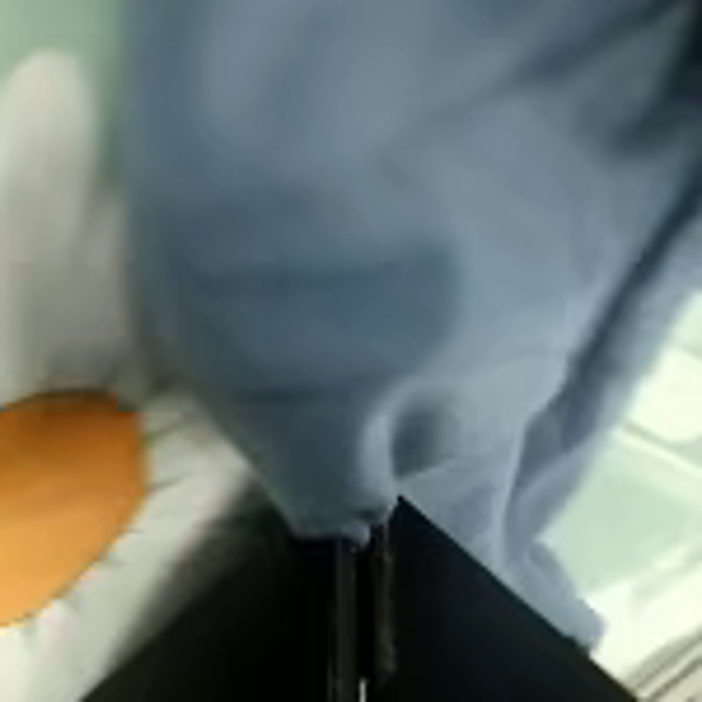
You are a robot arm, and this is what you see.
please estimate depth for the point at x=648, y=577 34.0 centimeters
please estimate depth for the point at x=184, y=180 13.8 centimeters
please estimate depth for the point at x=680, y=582 36.3 centimeters
